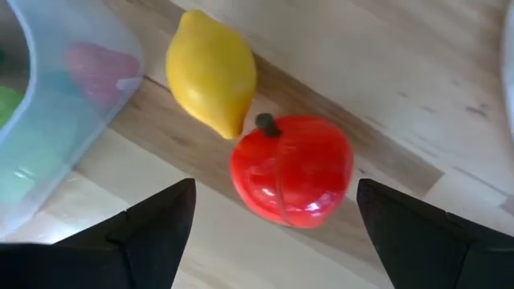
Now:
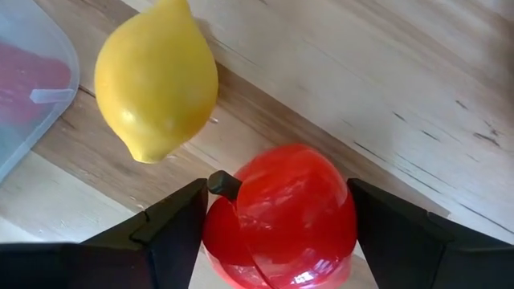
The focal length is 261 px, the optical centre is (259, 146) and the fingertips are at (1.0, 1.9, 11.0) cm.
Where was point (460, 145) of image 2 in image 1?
[453, 117]
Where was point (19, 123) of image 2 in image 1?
[101, 104]
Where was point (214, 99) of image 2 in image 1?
[254, 85]
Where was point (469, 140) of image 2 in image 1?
[461, 113]
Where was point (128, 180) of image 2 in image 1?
[184, 149]
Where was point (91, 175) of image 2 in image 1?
[154, 146]
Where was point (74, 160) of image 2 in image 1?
[140, 134]
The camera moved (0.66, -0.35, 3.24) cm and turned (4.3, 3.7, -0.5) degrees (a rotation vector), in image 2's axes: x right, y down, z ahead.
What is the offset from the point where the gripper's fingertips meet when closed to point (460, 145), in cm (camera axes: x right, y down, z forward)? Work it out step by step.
In image 1: (453, 117)
Lens distortion: small
Corrected for the turn = (453, 117) rotated by (-4.3, -3.7, 0.5) degrees = (427, 139)
Parallax in x = 427 - 460 = -33 px
Pixels from centre = 427 - 259 = 168 px
Depth = (focal length * move right - pixels from centre * move ahead) / parallax = (261 * 0.66 - 168 * 3.24) / (-33) = (172.26 - 544.32) / (-33) = -372.06 / (-33) = 11.3 cm
Right of the camera ≈ 8.9 cm
Down from the camera ≈ -0.1 cm
From the fingertips = (right, down, depth) - fingertips = (8.9, -0.1, 11.3) - (1.0, 1.9, 11.0) = (7.9, -2.0, 0.3) cm
Would closing now pinch that exact spot? no
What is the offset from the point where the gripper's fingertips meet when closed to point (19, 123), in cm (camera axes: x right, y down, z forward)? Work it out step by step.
In image 1: (101, 104)
Lens distortion: small
Corrected for the turn = (101, 104) rotated by (-4.3, -3.7, 0.5) degrees = (79, 121)
Parallax in x = 79 - 19 = 60 px
Pixels from centre = 79 - 259 = -180 px
Depth = (focal length * move right - pixels from centre * move ahead) / parallax = (261 * 0.66 - (-180) * 3.24) / 60 = (172.26 - (-583.2)) / 60 = 755.46 / 60 = 12.6 cm
Right of the camera = (x - centre x) * depth / focal length = (19 - 259) * 12.6 / 261 = -11.6 cm
Down from the camera = (y - centre y) * depth / focal length = (123 - 146) * 12.6 / 261 = -1.1 cm
From the fingertips = (right, down, depth) - fingertips = (-11.6, -1.1, 12.6) - (1.0, 1.9, 11.0) = (-12.6, -3.0, 1.6) cm
Would closing now pinch that exact spot? no
